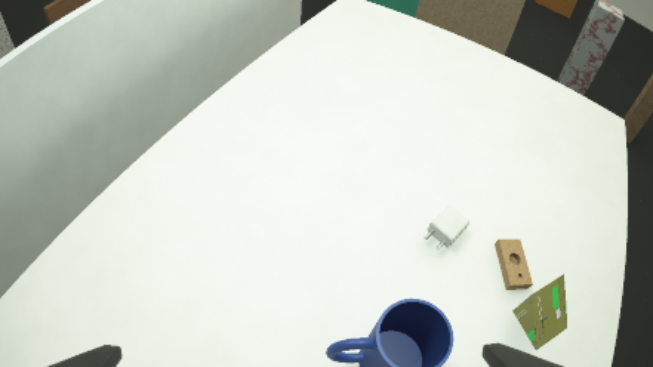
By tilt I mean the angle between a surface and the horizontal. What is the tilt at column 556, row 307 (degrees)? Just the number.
39

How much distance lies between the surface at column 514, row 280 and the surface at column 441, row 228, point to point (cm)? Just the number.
10.7

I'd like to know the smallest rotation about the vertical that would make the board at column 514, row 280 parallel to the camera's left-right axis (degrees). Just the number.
88

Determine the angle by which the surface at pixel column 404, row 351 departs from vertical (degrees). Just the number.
90

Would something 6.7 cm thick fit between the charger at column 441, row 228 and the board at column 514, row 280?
No.

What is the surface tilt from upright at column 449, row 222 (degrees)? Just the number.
90

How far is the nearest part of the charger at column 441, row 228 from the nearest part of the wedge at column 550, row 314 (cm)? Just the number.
10.7

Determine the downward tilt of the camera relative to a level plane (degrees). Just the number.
51

